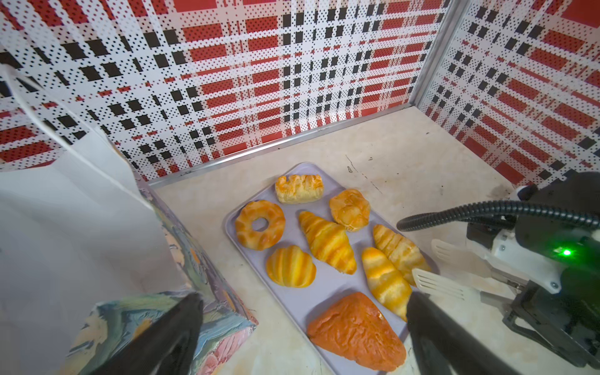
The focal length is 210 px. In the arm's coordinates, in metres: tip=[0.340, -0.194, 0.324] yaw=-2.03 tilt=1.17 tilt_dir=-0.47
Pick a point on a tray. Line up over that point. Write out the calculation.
Tray: at (305, 302)
Where the gripper would land: (301, 357)
Offset right in the picture ≈ 0.007 m
Offset up in the picture ≈ 0.073 m
Picture right, in the arm's axes = (cos(yaw), sin(yaw)) = (cos(-2.03), sin(-2.03)) = (-0.443, -0.896)
Picture up, in the arm's axes = (-sin(yaw), cos(yaw)) = (0.896, -0.443)
Move = offset right * picture right + offset up * picture up = 0.007 * (-0.443, -0.896) + 0.073 * (0.896, -0.443) = (0.062, -0.039) m
New position = tip + move = (0.340, -0.194) + (0.062, -0.039) = (0.402, -0.233) m
Distance to move = sqrt(0.062^2 + (-0.039)^2) = 0.073 m
Lined up to begin with (within 0.02 m)? 0.073 >= 0.02, so no
